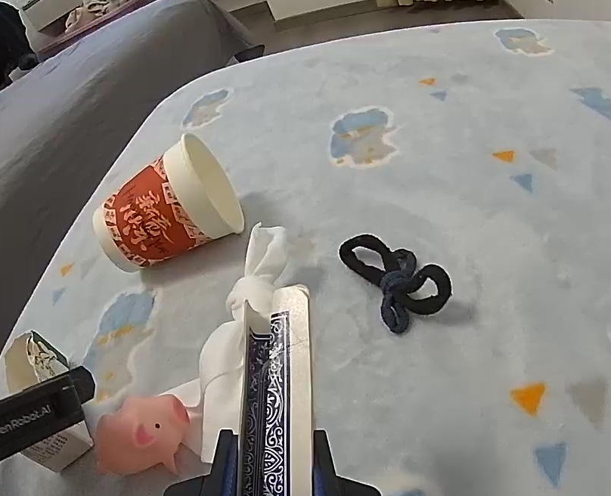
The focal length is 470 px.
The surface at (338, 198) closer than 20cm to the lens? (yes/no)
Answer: No.
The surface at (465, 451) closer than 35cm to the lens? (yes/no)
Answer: Yes.
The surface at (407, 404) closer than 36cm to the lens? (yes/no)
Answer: Yes.
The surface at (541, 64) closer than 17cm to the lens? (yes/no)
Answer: No.
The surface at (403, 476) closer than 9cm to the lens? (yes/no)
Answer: No.
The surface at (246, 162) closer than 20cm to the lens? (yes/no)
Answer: No.
